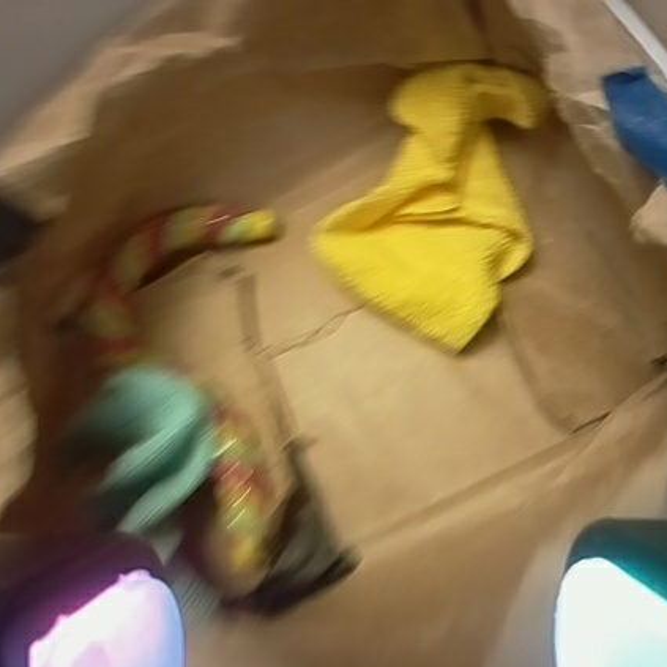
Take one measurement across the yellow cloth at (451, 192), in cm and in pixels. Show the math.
Actual size ≈ 10.7 cm
Edges: (383, 313), (519, 73)
Apparent size = √((519 − 383)² + (313 − 73)²) = 276 px
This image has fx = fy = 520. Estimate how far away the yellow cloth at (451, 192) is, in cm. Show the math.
Depth = focal length × actual size / apparent size = 520 × 10.7 / 276 = 20.2 cm
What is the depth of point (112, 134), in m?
0.191
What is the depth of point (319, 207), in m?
0.248
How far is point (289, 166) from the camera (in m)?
0.249
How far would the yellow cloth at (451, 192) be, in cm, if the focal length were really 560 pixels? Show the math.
Depth = focal length × actual size / apparent size = 560 × 10.7 / 276 = 21.7 cm
